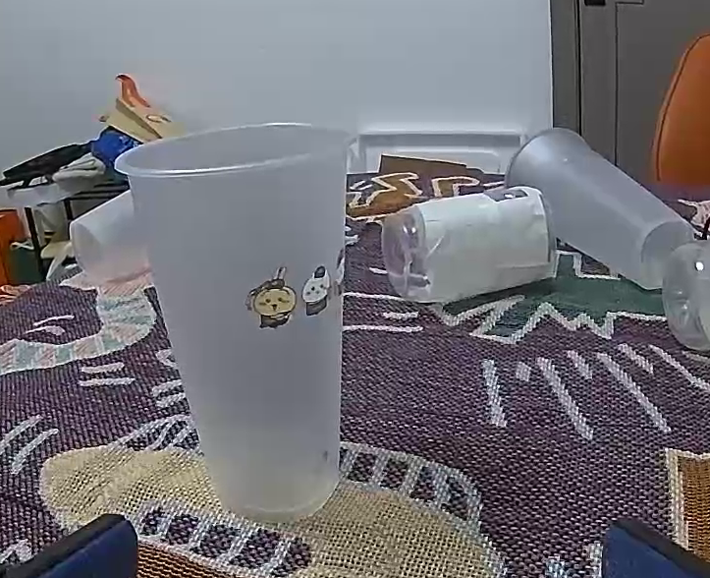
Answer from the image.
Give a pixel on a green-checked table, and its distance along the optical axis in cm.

not in this picture

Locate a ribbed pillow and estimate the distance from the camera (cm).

ribbed pillow not visible

